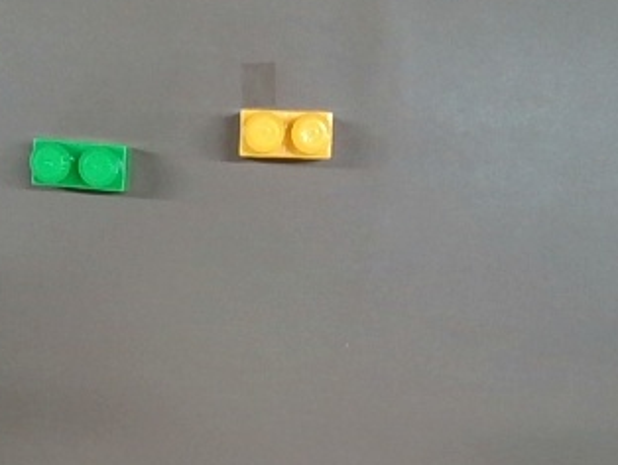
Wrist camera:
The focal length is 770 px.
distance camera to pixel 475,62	57.5 cm.
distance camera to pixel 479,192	58.2 cm.
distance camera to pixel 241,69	55.5 cm.
